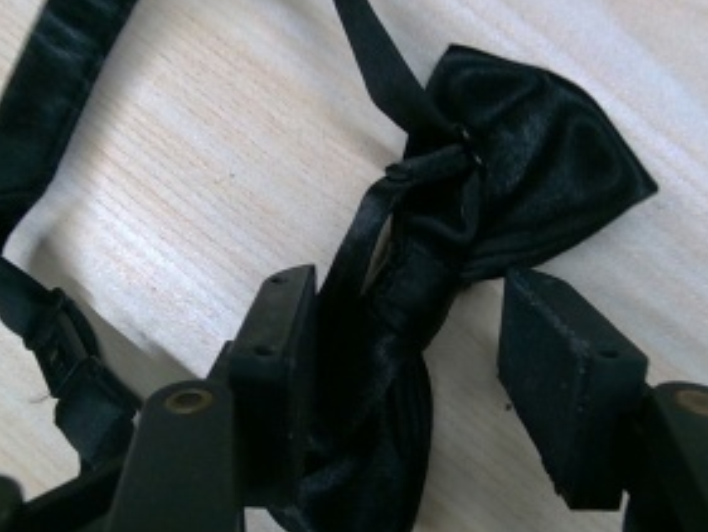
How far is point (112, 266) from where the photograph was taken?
5.00 inches

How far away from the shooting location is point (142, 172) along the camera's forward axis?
0.13m

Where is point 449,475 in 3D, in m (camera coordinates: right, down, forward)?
(0.021, 0.045, 0.117)

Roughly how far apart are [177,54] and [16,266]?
62mm

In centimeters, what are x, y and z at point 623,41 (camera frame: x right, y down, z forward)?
(5.6, -4.6, 11.3)

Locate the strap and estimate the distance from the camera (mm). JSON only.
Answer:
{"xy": [18, 139], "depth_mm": 128}

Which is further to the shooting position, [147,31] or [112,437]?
[147,31]

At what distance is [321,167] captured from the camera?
12.1 cm

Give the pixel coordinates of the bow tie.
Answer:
(535, 152)

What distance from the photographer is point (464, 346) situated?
0.12 metres

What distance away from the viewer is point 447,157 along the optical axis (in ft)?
0.30

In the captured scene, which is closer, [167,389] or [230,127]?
[167,389]

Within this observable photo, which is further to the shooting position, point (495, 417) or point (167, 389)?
point (495, 417)

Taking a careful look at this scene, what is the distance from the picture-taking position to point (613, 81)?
0.11m

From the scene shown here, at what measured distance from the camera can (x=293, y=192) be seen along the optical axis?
12.2 cm

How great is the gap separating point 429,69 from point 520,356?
2.58 inches

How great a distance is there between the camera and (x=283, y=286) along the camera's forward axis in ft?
0.29

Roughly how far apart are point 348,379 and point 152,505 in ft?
0.15
